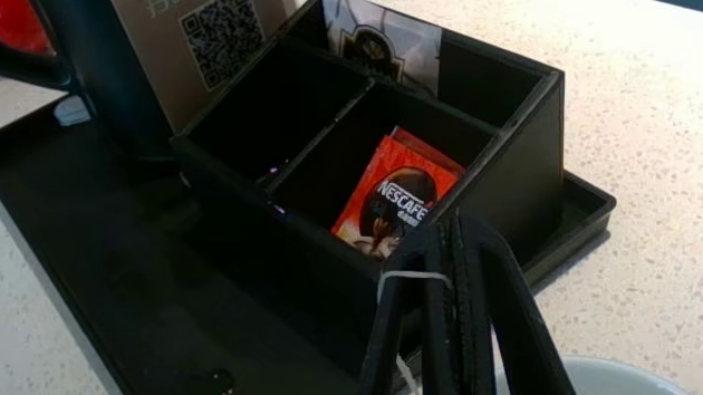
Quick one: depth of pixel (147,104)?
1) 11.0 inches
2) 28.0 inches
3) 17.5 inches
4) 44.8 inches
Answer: 3
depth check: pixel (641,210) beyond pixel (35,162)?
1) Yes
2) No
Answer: 2
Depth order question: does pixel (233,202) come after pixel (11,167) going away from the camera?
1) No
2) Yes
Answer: 1
